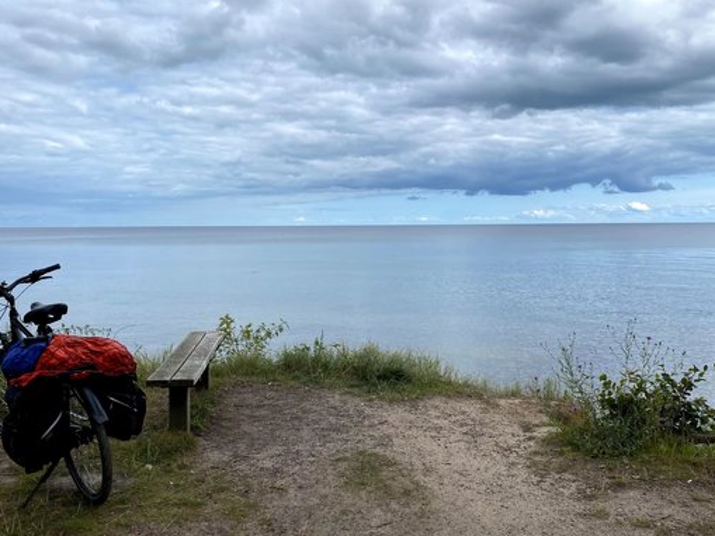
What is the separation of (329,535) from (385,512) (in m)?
0.46

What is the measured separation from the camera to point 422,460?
5.26 metres

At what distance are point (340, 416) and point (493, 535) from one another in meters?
2.66

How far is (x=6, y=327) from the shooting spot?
599 inches

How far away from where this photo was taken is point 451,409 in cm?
686

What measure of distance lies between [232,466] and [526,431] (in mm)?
2700

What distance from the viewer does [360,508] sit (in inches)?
170

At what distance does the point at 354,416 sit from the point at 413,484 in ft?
5.75

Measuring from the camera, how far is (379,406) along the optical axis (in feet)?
22.4

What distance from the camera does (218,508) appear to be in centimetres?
428

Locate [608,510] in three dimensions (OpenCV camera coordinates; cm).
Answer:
(162, 157, 427)

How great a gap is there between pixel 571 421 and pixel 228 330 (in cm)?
455

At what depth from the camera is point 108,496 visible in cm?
427

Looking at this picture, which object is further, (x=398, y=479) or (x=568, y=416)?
(x=568, y=416)

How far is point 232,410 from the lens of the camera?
6.57m

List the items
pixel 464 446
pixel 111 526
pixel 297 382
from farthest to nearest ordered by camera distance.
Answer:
pixel 297 382
pixel 464 446
pixel 111 526

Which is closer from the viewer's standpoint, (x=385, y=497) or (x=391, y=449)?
(x=385, y=497)

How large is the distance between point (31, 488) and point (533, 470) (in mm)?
3560

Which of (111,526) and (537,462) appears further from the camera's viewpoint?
(537,462)

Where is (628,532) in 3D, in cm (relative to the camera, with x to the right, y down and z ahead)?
(162, 159, 396)

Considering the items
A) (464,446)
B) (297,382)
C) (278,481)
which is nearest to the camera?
(278,481)

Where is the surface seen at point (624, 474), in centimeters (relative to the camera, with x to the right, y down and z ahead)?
(194, 151, 480)

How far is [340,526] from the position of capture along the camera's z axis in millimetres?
4046
